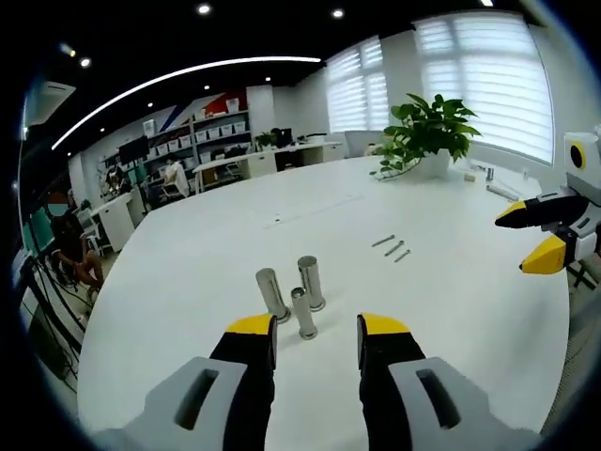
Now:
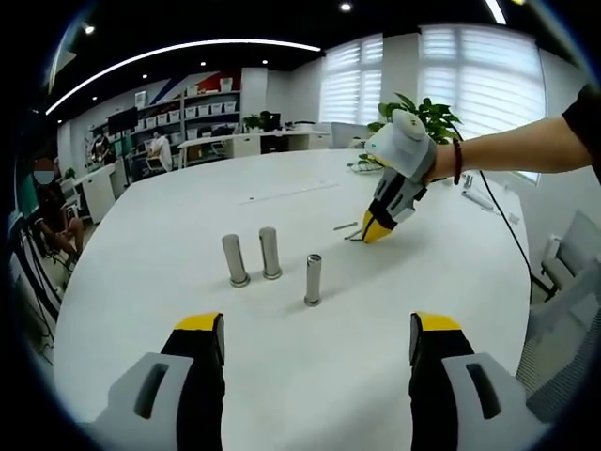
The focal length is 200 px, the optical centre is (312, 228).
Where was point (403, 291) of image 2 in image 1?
[451, 305]
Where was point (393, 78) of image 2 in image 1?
[397, 79]
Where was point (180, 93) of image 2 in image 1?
[188, 118]
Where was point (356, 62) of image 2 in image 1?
[358, 68]
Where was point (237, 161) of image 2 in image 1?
[254, 181]
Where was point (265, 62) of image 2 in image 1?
[268, 79]
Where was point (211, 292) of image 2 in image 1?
hidden
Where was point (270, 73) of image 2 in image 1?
[275, 90]
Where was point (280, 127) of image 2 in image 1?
[293, 142]
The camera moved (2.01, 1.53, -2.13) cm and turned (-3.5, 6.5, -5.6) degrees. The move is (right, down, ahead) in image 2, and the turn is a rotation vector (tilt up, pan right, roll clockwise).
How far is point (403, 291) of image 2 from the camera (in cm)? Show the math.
In image 1: (451, 305)
Lens distortion: too large to triangulate
Estimated depth ≈ 22.9 cm
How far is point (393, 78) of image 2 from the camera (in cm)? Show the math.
In image 1: (397, 79)
Lens distortion: too large to triangulate
Estimated depth ≈ 218.9 cm
